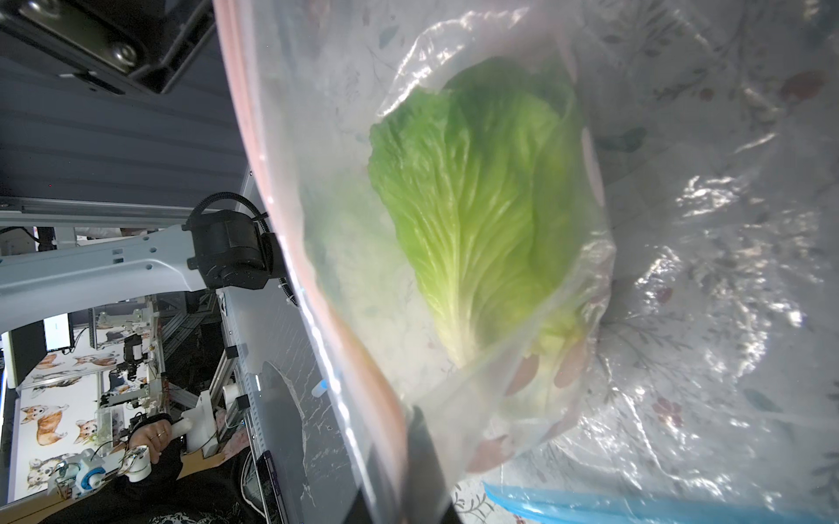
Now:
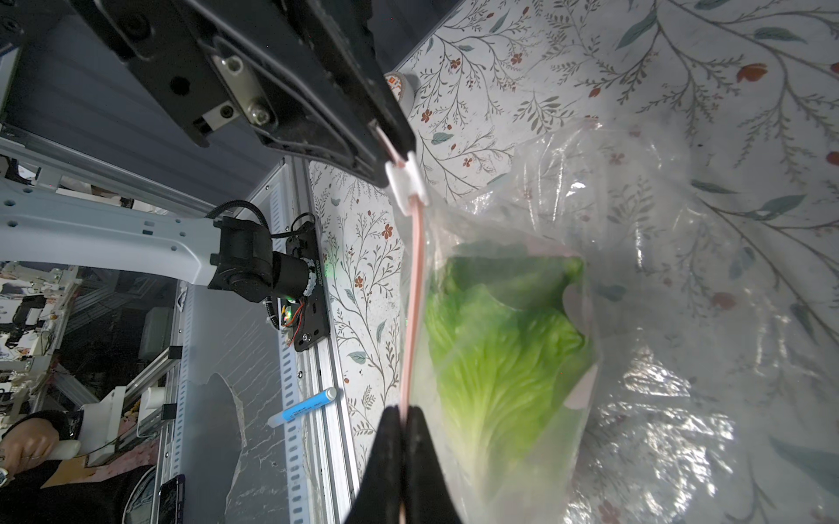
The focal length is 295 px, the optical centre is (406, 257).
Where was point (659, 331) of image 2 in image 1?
[701, 169]
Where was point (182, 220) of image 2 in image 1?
[151, 236]
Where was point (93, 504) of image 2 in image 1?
[217, 484]
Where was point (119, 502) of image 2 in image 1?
[236, 479]
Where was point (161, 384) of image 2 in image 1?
[234, 381]
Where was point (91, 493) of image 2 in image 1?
[213, 477]
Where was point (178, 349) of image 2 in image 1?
[234, 348]
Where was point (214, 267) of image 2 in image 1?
[195, 271]
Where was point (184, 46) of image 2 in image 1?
moved
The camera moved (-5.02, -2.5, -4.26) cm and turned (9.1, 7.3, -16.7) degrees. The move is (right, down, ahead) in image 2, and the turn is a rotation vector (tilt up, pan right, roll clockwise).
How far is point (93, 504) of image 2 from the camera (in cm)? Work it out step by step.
Same point in image 1: (217, 484)
Lens distortion: small, but non-square pixels can throw off triangulation
Depth by eye ~ 69.2 cm
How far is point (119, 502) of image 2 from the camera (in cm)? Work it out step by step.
Same point in image 1: (236, 479)
Lens distortion: small, but non-square pixels can throw off triangulation
Depth by eye ~ 70.6 cm
